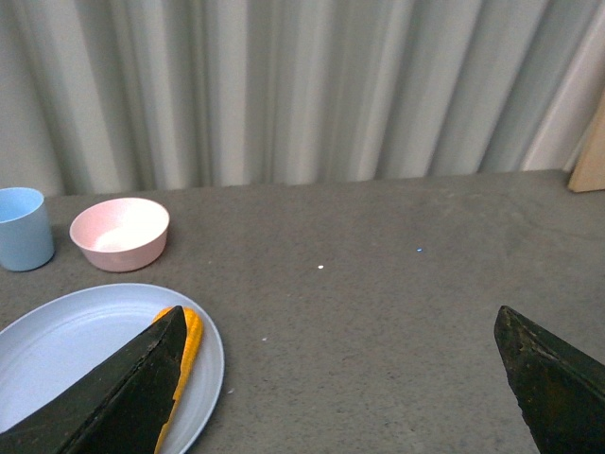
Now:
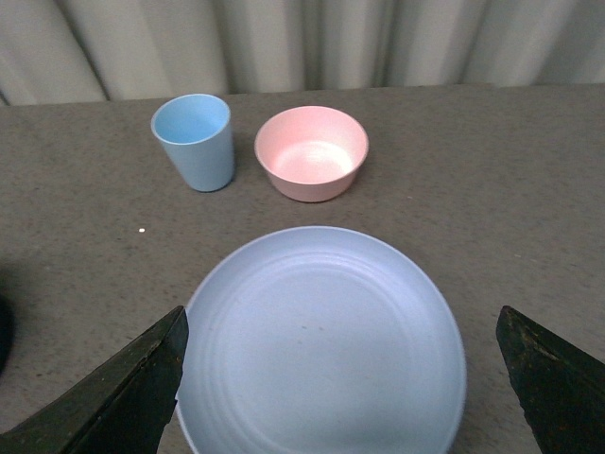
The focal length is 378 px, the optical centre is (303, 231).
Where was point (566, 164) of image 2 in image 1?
[332, 231]
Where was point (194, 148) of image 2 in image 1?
[3, 228]
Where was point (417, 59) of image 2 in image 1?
[224, 166]
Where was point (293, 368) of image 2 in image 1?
hidden
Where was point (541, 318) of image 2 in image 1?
[301, 336]
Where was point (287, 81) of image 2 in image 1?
[117, 184]
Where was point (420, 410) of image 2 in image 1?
[188, 415]
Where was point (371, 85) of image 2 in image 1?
[191, 186]
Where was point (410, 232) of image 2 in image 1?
[205, 287]
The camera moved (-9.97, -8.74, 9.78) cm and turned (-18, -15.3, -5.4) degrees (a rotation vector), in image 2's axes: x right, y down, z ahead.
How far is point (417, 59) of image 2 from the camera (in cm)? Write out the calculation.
Match in image 1: (224, 166)
Lens distortion: small
Corrected for the turn = (224, 166) rotated by (18, 15.3, 5.4) degrees = (337, 31)
Shift in x = 337 - 417 = -80 px
Pixels from centre = 337 - 303 = 34 px
Depth = (focal length * move right - pixels from centre * move ahead) / shift = (378 * (-9.97) - 34 * 9.78) / (-80) = (-3768.66 - 332.52) / (-80) = -4101.18 / (-80) = 51.3 cm
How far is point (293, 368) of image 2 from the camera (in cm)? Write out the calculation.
Match in image 1: hidden, so can't triangulate
Depth ≈ 30.0 cm
